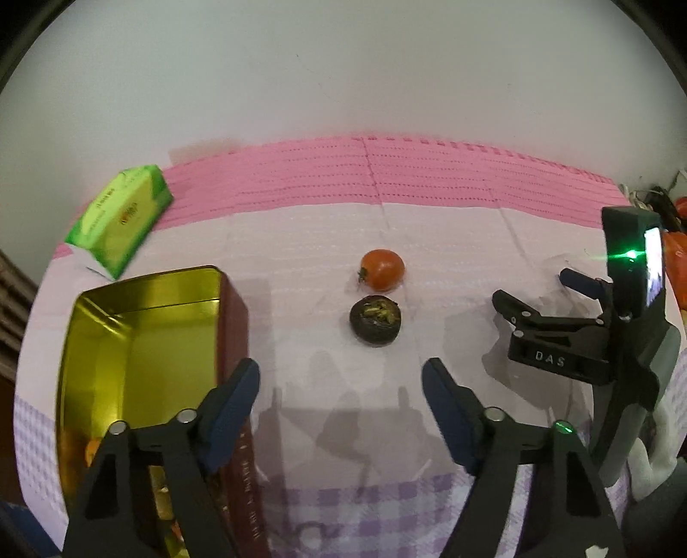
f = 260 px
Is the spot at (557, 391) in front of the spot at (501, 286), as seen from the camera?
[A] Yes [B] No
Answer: [A]
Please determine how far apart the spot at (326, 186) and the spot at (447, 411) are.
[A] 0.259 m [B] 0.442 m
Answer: [A]
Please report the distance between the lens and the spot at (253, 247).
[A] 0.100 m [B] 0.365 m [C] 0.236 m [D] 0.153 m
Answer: [C]
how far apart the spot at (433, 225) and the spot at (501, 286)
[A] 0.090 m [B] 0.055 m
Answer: [A]
